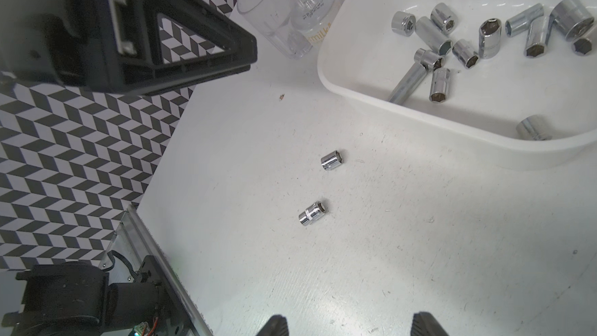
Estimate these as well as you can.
Operator: Which horizontal and vertical shift centers the end effector on the white storage box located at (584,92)?
A) right: 18 cm, up: 7 cm
B) left: 18 cm, up: 7 cm
C) right: 18 cm, down: 7 cm
D) left: 18 cm, down: 7 cm
Robot: A
Operator: move needed by the fingertips to reach the small chrome socket located at (444,17), gripper frame
A) left: 11 cm, down: 13 cm, forward: 22 cm
B) right: 11 cm, up: 13 cm, forward: 22 cm
C) left: 11 cm, up: 13 cm, forward: 22 cm
D) right: 11 cm, down: 13 cm, forward: 22 cm
Robot: B
Operator: 6 cm forward along the gripper axis — would that still leave it short of the white storage box?
A) No
B) Yes
Robot: B
